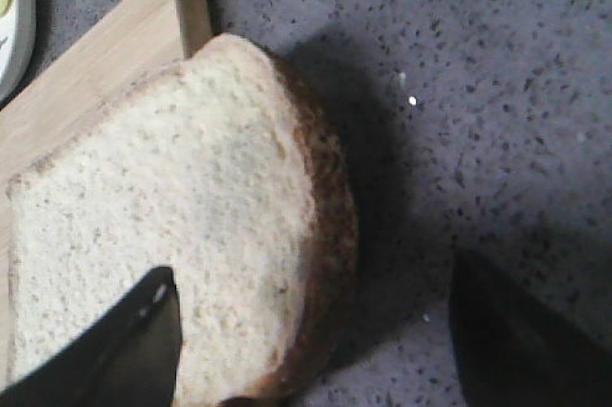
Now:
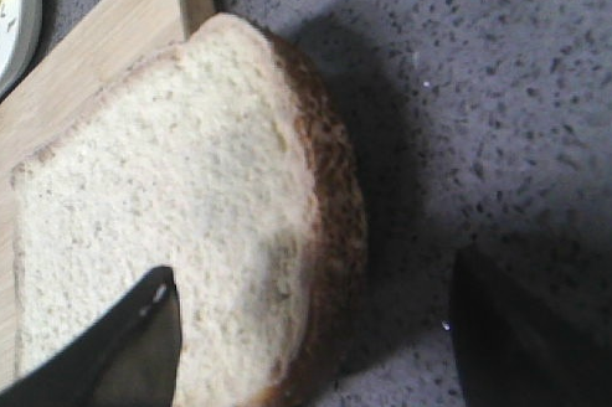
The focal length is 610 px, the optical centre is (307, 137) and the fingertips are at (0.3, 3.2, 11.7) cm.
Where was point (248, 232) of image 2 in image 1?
[247, 233]
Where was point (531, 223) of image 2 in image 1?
[506, 225]
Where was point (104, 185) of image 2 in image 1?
[105, 193]
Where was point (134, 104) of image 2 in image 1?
[137, 117]
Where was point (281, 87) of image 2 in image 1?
[281, 100]
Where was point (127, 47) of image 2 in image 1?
[125, 65]
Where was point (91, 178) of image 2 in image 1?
[91, 186]
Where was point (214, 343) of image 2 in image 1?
[212, 337]
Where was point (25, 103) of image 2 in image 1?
[18, 119]
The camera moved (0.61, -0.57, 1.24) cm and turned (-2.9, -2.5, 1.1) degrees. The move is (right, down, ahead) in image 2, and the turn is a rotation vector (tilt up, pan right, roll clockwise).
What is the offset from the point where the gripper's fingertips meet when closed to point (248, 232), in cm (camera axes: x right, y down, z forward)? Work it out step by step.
In image 1: (247, 233)
Lens distortion: small
Corrected for the turn = (247, 233) rotated by (2.9, 2.5, -1.1) degrees = (276, 202)
Shift in y = 202 - 232 = -30 px
Pixels from centre = 202 - 137 = 65 px
Depth = (focal length × move down - pixels from centre × move ahead) / shift = (610 × (-0.57) - 65 × 1.24) / (-30) = (-347.7 - 80.6) / (-30) = -428.3 / (-30) = 14.3 cm
Right of the camera = (x - centre x) × depth / focal length = (248 - 307) × 14.3 / 610 = -1.4 cm
Down from the camera = (y - centre y) × depth / focal length = (232 - 137) × 14.3 / 610 = 2.2 cm
From the fingertips = (right, down, depth) - fingertips = (-1.4, 2.2, 14.3) - (0.3, 3.2, 11.7) = (-1.7, -1.0, 2.6) cm
Between the fingers? no
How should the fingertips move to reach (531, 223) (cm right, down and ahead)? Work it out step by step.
In image 1: (506, 225)
Lens distortion: small
Corrected for the turn = (506, 225) rotated by (2.9, 2.5, -1.1) degrees = (536, 191)
Shift in y = 191 - 223 = -32 px
Pixels from centre = 191 - 137 = 54 px
Depth = (focal length × move down - pixels from centre × move ahead) / shift = (610 × (-0.57) - 54 × 1.24) / (-32) = (-347.7 - 66.96) / (-32) = -414.66 / (-32) = 13.0 cm
Right of the camera = (x - centre x) × depth / focal length = (531 - 307) × 13.0 / 610 = 4.8 cm
Down from the camera = (y - centre y) × depth / focal length = (223 - 137) × 13.0 / 610 = 1.8 cm
From the fingertips = (right, down, depth) - fingertips = (4.8, 1.8, 13.0) - (0.3, 3.2, 11.7) = (4.5, -1.4, 1.3) cm
Between the fingers? no
